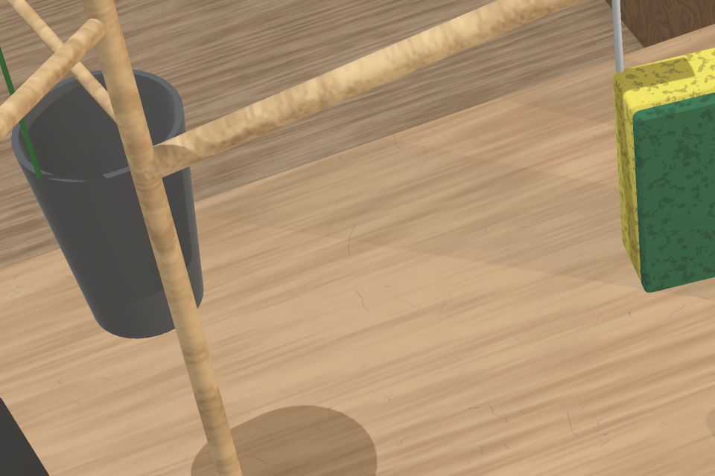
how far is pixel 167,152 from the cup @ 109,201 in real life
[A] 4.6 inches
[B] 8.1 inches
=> A
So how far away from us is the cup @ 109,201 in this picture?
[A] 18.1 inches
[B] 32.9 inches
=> B
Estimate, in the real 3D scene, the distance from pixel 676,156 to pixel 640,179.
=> 0.6 inches
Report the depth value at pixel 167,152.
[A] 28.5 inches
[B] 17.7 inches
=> A
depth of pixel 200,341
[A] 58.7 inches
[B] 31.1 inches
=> B
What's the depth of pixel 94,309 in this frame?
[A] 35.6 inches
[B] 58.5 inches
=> A
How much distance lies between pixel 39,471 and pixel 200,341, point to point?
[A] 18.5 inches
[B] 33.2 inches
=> A
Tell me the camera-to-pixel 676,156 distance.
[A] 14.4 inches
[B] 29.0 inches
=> B
